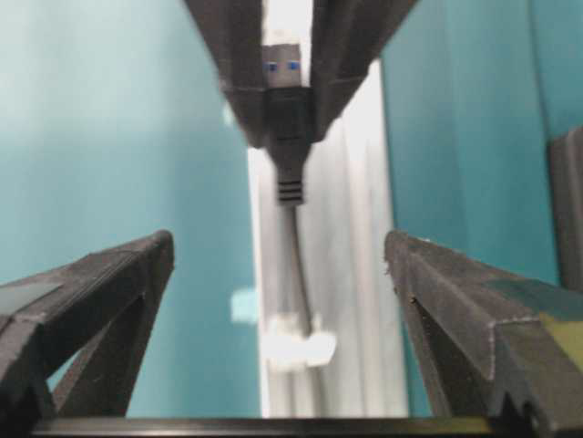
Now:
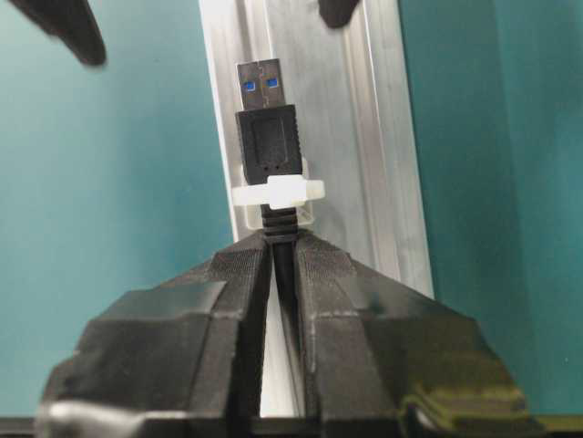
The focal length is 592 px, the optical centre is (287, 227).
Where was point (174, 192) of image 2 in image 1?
[202, 50]
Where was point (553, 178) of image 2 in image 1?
[476, 65]
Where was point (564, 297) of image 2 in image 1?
[484, 151]
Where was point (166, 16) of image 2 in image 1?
out of view
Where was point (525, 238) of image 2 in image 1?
[455, 105]
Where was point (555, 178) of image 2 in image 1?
[478, 65]
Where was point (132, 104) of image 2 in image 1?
out of view
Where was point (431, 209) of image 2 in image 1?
[386, 78]
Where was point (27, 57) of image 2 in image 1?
out of view
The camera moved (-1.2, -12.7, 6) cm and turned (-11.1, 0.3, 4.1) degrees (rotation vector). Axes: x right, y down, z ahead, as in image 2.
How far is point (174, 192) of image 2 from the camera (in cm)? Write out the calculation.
In image 1: (202, 50)
Lens distortion: small
Without the rotation = (202, 50) rotated by (11.1, -0.3, -4.1) degrees = (174, -77)
Disparity in y = -77 - 192 = -269 px
Pixels from centre = -77 - 227 = -304 px
Depth = (focal length * move down - pixels from centre * move ahead) / disparity = (592 * (-12.7) - (-304) * 6) / (-269) = (-7518.4 - (-1824)) / (-269) = -5694.4 / (-269) = 21.2 cm
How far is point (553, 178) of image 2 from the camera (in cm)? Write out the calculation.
In image 1: (476, 65)
Lens distortion: small
Without the rotation = (476, 65) rotated by (11.1, -0.3, -4.1) degrees = (470, -81)
Disparity in y = -81 - 178 = -259 px
Pixels from centre = -81 - 227 = -308 px
Depth = (focal length * move down - pixels from centre * move ahead) / disparity = (592 * (-12.7) - (-308) * 6) / (-259) = (-7518.4 - (-1848)) / (-259) = -5670.4 / (-259) = 21.9 cm
